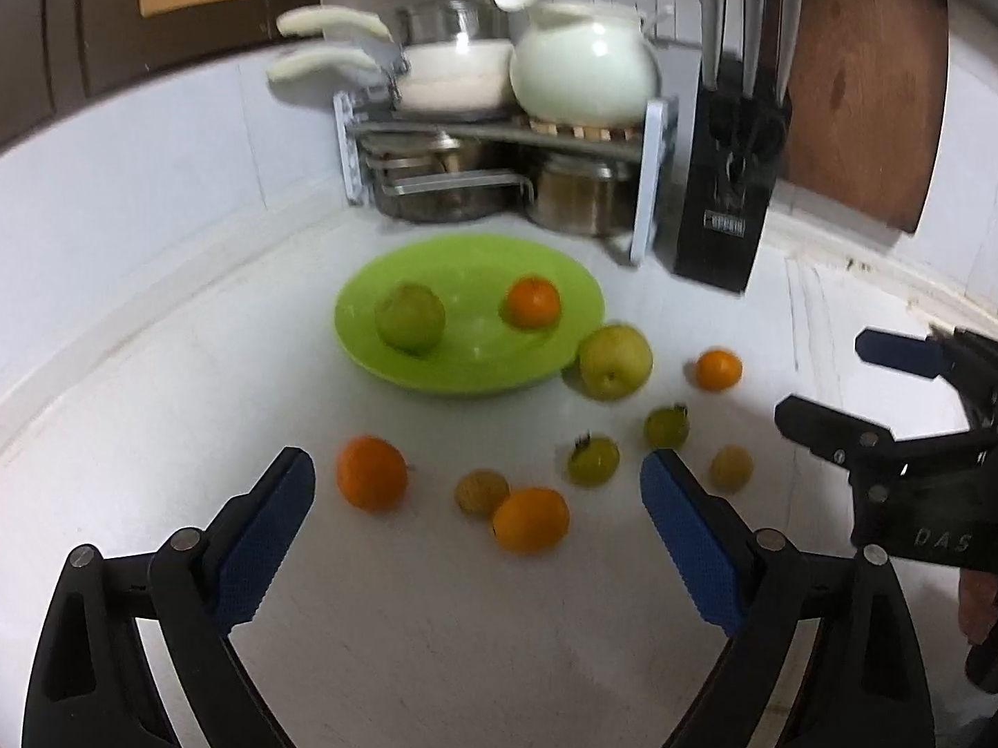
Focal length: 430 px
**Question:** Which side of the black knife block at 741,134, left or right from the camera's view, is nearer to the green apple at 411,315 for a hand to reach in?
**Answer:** left

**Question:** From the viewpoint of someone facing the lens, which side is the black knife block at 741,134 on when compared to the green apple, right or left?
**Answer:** left

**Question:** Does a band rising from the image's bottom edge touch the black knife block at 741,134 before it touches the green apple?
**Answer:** no

